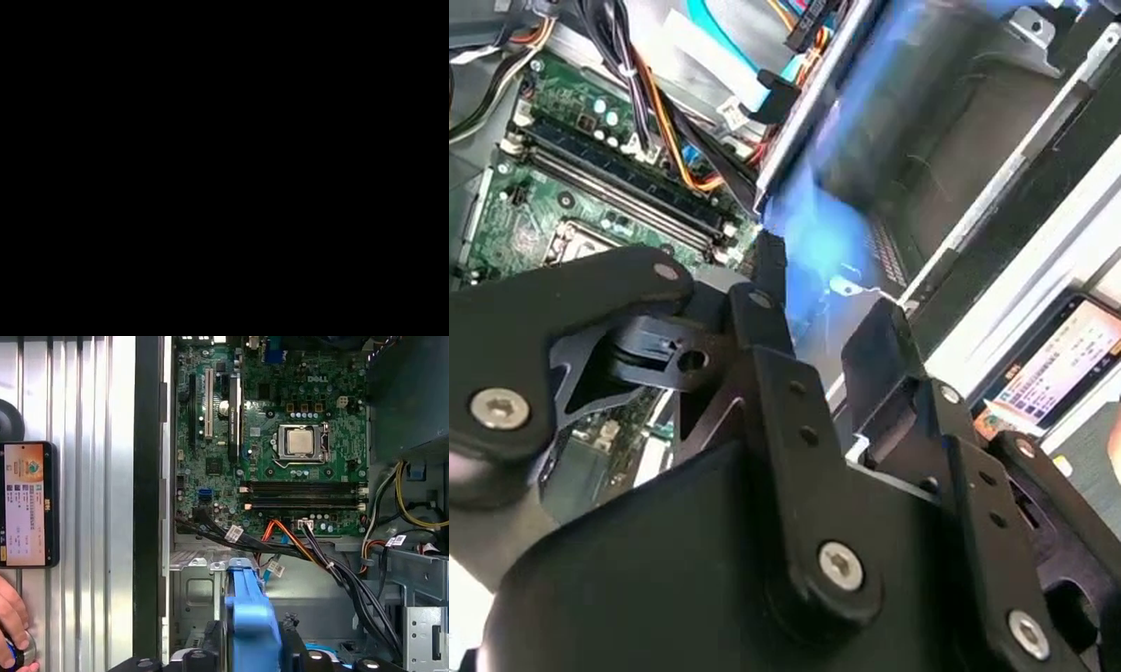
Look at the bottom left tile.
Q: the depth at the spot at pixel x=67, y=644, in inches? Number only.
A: 15.9
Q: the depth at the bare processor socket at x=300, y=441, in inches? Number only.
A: 15.2
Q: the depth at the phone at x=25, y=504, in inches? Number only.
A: 15.7
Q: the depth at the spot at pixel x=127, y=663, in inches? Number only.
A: 4.0
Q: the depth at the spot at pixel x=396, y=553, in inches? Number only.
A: 12.0
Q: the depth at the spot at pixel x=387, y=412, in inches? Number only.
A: 14.0
